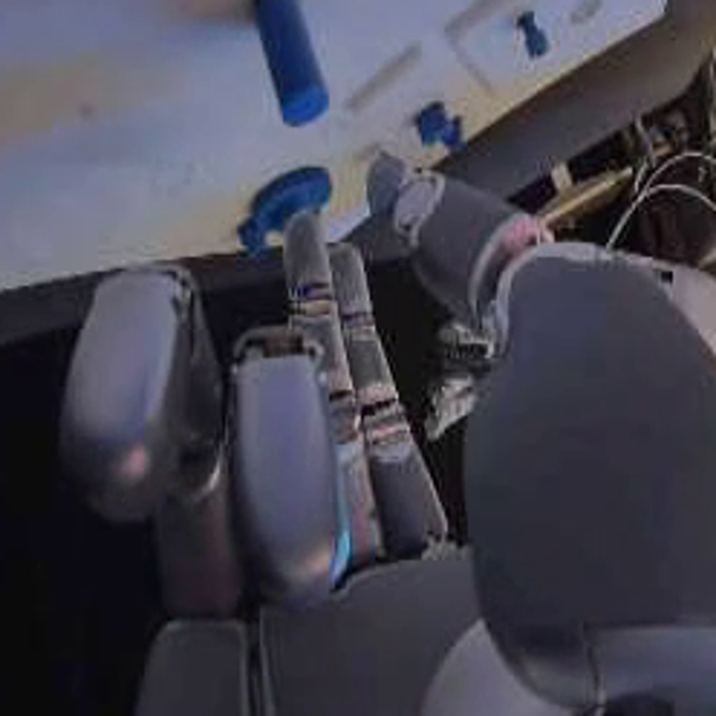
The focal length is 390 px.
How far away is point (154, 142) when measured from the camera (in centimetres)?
16.1

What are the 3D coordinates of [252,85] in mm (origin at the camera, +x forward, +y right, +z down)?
(161, -53, -97)

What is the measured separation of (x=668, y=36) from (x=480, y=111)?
0.225 meters

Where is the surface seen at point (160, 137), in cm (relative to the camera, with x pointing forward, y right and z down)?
(16.0, -9.5, -7.8)

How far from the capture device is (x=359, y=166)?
0.288 meters

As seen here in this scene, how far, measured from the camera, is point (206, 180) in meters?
0.211

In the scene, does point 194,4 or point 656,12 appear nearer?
point 194,4

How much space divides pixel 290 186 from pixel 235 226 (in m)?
0.058

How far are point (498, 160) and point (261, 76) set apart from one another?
36.2 centimetres

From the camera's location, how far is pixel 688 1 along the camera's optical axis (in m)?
0.189

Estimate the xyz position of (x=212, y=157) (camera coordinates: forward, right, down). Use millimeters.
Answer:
(195, -82, -83)

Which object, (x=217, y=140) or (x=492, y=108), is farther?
(x=492, y=108)

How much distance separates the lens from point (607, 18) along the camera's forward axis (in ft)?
0.631

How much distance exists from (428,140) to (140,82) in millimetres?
178

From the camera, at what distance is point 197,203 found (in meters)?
0.227

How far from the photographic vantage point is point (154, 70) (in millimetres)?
126

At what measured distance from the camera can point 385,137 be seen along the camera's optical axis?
0.260 meters

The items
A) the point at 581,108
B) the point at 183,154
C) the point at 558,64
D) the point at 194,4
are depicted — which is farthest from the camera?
the point at 581,108

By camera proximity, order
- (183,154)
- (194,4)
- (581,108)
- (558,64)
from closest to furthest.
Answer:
(194,4) → (183,154) → (558,64) → (581,108)

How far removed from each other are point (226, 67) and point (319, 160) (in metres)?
0.114

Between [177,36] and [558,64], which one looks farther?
[558,64]

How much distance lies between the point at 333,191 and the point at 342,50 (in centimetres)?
14.9

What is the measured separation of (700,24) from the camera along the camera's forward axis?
0.231m
